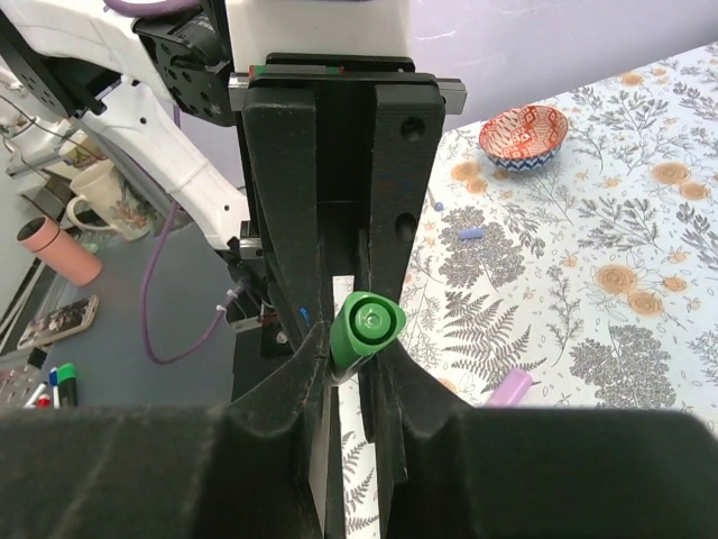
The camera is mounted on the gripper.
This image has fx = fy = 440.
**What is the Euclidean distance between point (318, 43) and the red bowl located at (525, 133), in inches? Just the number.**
23.3

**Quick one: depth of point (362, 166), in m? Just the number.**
0.158

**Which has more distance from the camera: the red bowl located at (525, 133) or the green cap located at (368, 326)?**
red bowl

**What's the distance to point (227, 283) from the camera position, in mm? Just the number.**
706

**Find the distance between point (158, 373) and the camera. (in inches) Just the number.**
25.0

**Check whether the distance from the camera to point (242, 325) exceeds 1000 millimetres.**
no

